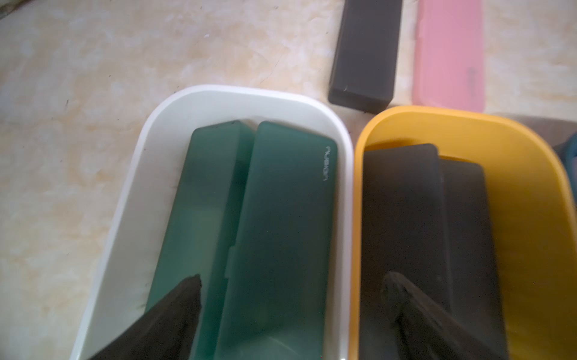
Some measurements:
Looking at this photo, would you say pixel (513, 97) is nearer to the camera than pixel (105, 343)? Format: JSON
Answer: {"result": false}
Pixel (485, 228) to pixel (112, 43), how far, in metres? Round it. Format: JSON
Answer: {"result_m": 0.46}
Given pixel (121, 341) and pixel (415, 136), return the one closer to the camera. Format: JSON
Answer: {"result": "pixel (121, 341)"}
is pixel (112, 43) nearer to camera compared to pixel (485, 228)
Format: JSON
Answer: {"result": false}
